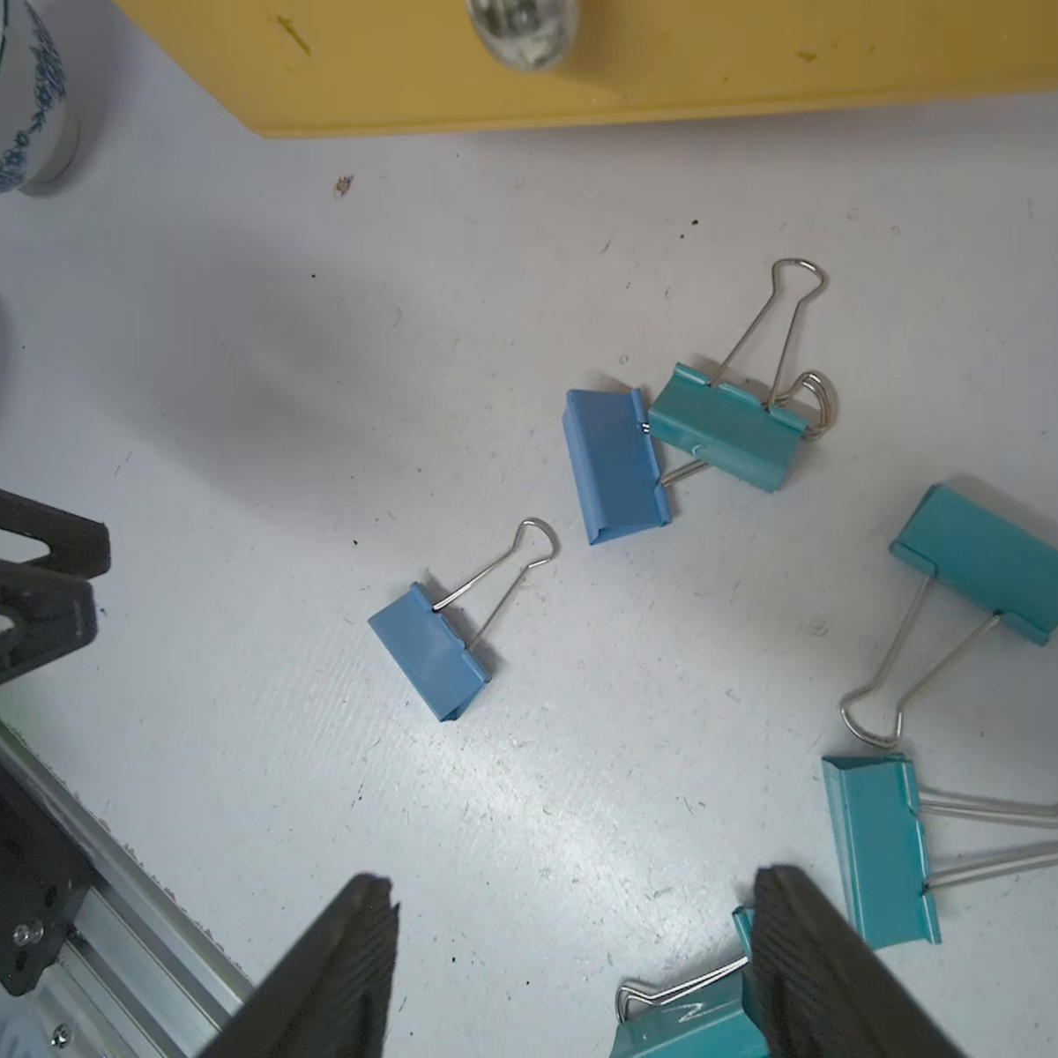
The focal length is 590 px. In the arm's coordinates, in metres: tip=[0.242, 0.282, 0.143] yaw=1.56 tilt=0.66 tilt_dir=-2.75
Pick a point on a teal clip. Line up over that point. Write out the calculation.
Teal clip: pixel (741, 435)
Spot straight below the gripper: (634, 748)
Offset right in the picture ≈ 0.039 m
Offset up in the picture ≈ 0.100 m
Picture right, in the arm's axes = (cos(yaw), sin(yaw)) = (cos(1.56), sin(1.56)) = (0.011, 1.000)
Picture up, in the arm's axes = (-sin(yaw), cos(yaw)) = (-1.000, 0.011)
Move = offset right × picture right + offset up × picture up = 0.039 × (0.011, 1.000) + 0.100 × (-1.000, 0.011) = (-0.100, 0.040) m
Goal = tip + move = (0.242, 0.282) + (-0.100, 0.040) = (0.142, 0.322) m
Length of the move = √((-0.100)² + 0.040²) = 0.108 m
Lined up already (within 0.02 m)? 0.108 ≥ 0.02, so no
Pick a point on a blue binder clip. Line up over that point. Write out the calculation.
Blue binder clip: pixel (430, 651)
Spot straight below the gripper: (634, 748)
Offset right in the picture ≈ -0.079 m
Offset up in the picture ≈ 0.031 m
Picture right, in the arm's axes = (cos(yaw), sin(yaw)) = (cos(1.56), sin(1.56)) = (0.011, 1.000)
Picture up, in the arm's axes = (-sin(yaw), cos(yaw)) = (-1.000, 0.011)
Move = offset right × picture right + offset up × picture up = -0.079 × (0.011, 1.000) + 0.031 × (-1.000, 0.011) = (-0.032, -0.079) m
Goal = tip + move = (0.242, 0.282) + (-0.032, -0.079) = (0.210, 0.203) m
Length of the move = √((-0.032)² + (-0.079)²) = 0.085 m
Lined up already (within 0.02 m)? 0.085 ≥ 0.02, so no
